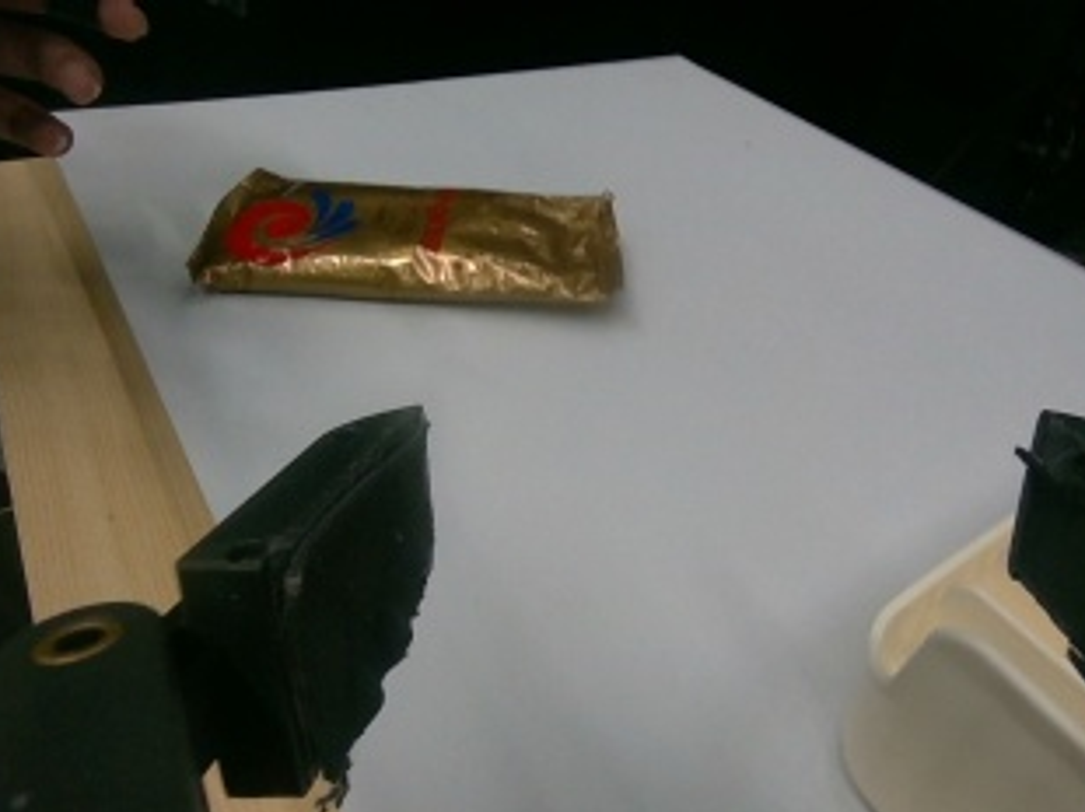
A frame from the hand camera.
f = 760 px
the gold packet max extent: 19.6 cm
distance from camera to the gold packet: 35.8 cm
